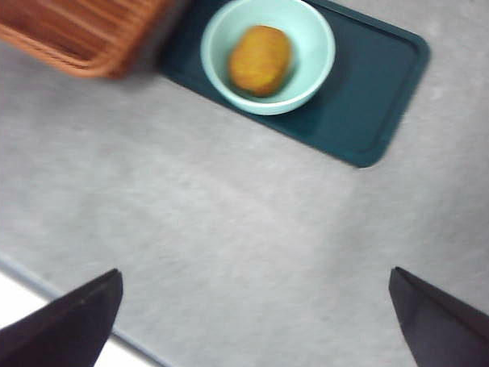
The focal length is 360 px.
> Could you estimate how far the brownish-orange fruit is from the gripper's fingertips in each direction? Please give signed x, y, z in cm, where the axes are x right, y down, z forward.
(0.3, -15.8, 23.0)
